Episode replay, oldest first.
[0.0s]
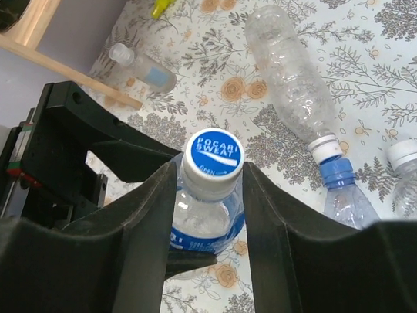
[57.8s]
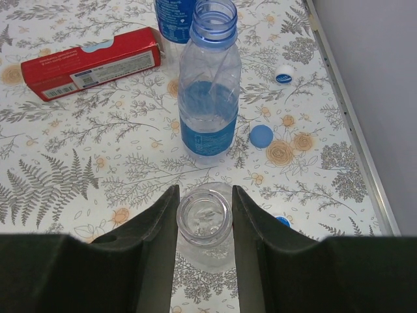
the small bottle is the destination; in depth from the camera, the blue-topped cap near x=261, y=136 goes closer
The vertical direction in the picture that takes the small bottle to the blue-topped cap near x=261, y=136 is down.
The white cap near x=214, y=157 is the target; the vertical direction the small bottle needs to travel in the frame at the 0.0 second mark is down.
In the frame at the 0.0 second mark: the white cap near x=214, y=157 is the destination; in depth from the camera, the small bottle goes closer
